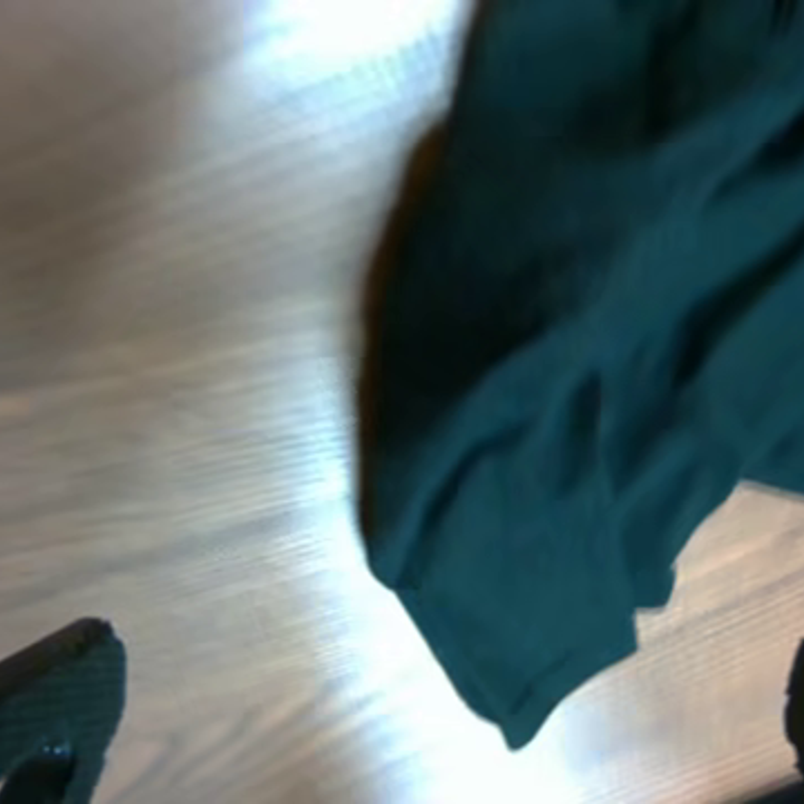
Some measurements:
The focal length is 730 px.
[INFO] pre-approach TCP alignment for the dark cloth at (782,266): 11.9 cm to the right; 0.0 cm up
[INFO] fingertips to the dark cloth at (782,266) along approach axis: 19.1 cm
